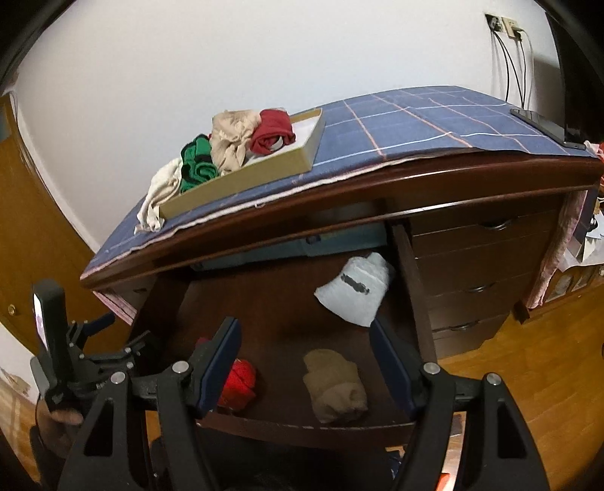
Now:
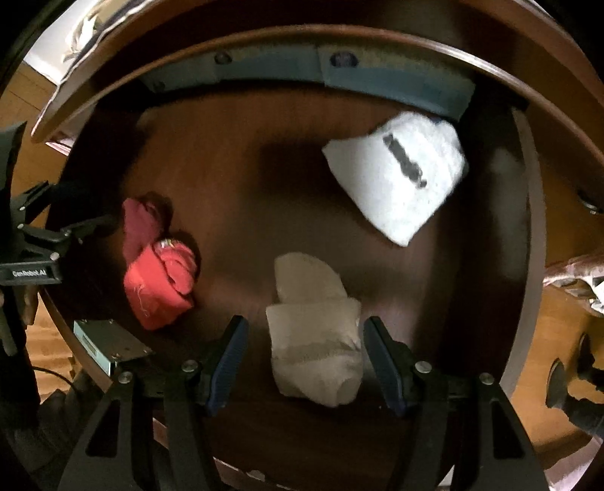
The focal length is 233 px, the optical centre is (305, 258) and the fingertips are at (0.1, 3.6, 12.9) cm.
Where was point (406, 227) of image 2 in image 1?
[367, 317]
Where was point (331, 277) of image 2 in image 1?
[336, 355]
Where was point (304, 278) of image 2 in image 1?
[321, 359]
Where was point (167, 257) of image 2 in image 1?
[237, 367]
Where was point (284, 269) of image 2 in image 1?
[309, 359]
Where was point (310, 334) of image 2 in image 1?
[330, 379]
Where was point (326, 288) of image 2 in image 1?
[334, 359]
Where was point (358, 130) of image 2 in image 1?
[331, 277]
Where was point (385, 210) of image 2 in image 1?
[353, 312]
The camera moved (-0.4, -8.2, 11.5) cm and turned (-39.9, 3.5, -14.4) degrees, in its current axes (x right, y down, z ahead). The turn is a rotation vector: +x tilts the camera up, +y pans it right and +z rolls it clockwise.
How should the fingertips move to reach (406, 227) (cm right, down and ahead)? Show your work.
In image 1: (367, 317)
Lens distortion: too large to triangulate
Depth ≈ 13.7 cm
Right of the camera ≈ 6.4 cm
Down from the camera ≈ -2.0 cm
From the fingertips = (right, down, depth) - fingertips = (6.4, -2.0, 13.7) - (0.1, 3.6, 12.9) = (6.3, -5.6, 0.8) cm
If I closed now, would that point be between the fingertips? no
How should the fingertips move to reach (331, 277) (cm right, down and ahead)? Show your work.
In image 1: (336, 355)
Lens distortion: too large to triangulate
Depth ≈ 14.5 cm
Right of the camera = (x - centre x) * depth / focal length = (331 - 305) * 14.5 / 233 = 1.6 cm
Down from the camera = (y - centre y) * depth / focal length = (277 - 258) * 14.5 / 233 = 1.2 cm
From the fingertips = (right, down, depth) - fingertips = (1.6, 1.2, 14.5) - (0.1, 3.6, 12.9) = (1.5, -2.4, 1.6) cm
If I closed now, would that point be between the fingertips? no
